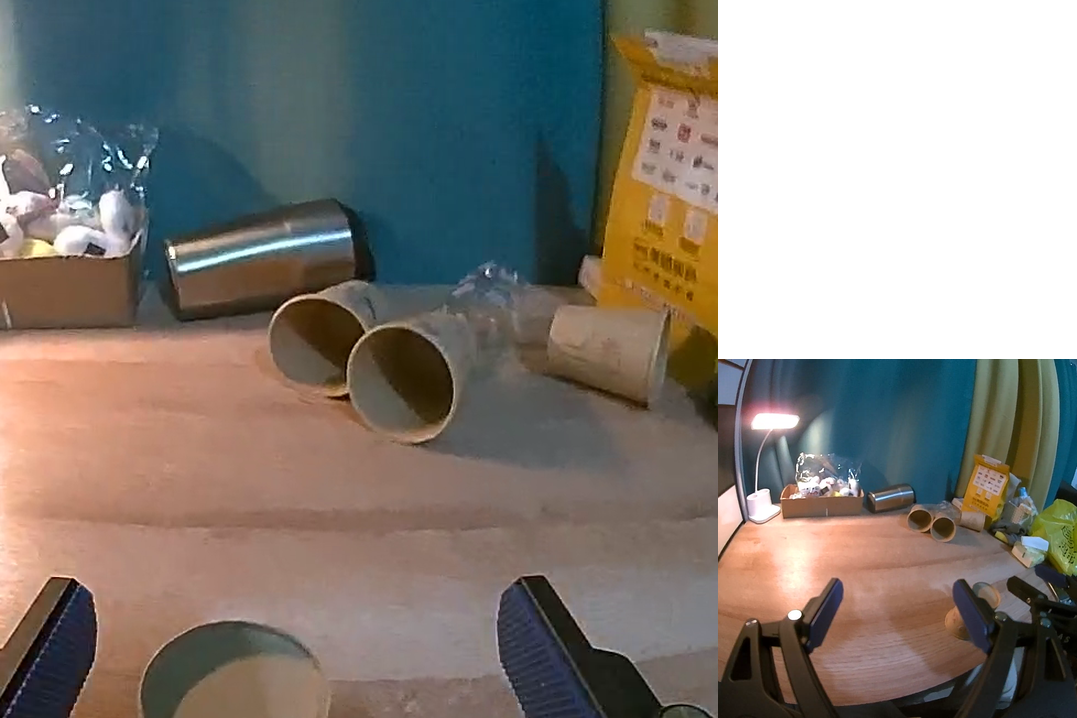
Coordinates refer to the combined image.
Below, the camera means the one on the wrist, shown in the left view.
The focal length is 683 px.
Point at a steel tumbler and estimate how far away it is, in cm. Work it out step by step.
Position in the image: (261, 253)
Opposite edges: (167, 293), (364, 230)
Size in pixels = √((364 - 167)² + (293 - 230)²) = 207 px
Actual size ≈ 17.4 cm
Depth = focal length × actual size / size in pixels = 683 × 17.4 / 207 = 57.4 cm
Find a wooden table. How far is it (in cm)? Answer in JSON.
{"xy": [86, 488], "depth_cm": 37.7}
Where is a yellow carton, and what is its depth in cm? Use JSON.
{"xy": [705, 200], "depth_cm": 42.0}
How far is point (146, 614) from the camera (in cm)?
30.0
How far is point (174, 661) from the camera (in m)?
0.185
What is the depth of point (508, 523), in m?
0.355
